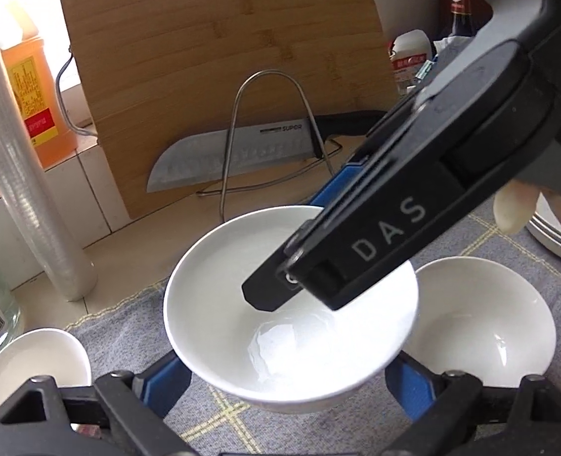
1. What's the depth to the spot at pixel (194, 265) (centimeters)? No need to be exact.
18 centimeters
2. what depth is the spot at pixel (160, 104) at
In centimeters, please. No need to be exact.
31 centimeters
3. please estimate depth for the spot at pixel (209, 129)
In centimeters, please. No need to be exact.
34 centimeters
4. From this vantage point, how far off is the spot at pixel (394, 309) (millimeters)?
151 millimeters
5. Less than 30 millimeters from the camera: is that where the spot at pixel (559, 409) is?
Nope
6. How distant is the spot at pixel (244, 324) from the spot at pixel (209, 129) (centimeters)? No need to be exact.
22 centimeters
